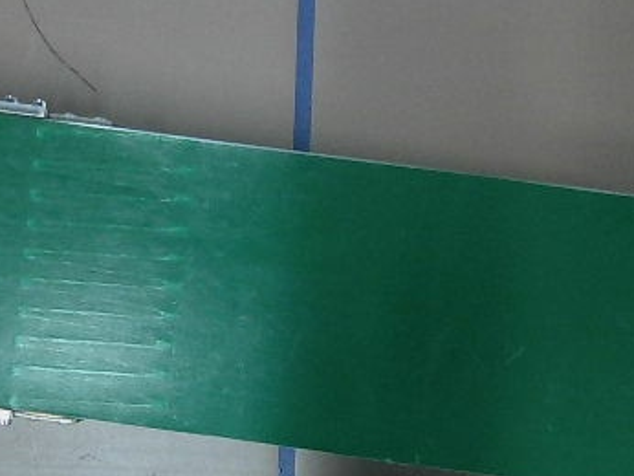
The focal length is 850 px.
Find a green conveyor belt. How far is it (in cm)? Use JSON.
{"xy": [407, 315], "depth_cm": 42.9}
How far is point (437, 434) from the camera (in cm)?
43.1
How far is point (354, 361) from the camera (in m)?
0.430
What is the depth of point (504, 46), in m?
0.488
